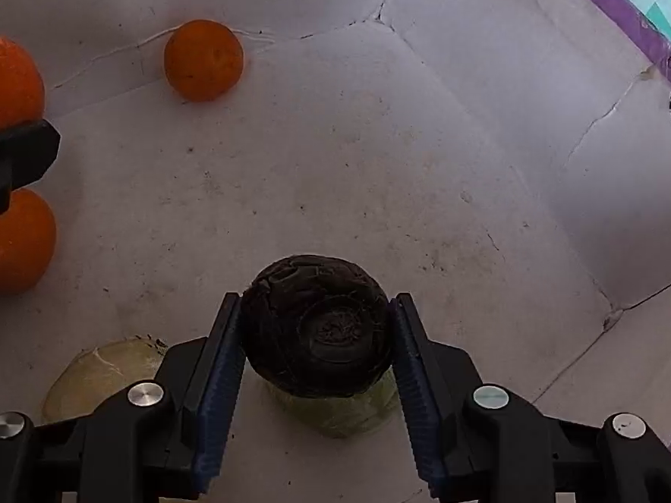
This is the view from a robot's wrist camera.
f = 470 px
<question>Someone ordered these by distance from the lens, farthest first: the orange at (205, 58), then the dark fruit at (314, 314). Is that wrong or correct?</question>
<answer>Correct.</answer>
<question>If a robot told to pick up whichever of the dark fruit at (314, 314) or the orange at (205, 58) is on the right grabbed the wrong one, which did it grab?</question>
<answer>The orange.</answer>
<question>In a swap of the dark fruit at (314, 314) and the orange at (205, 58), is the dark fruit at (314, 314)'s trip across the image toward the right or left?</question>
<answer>Left.</answer>
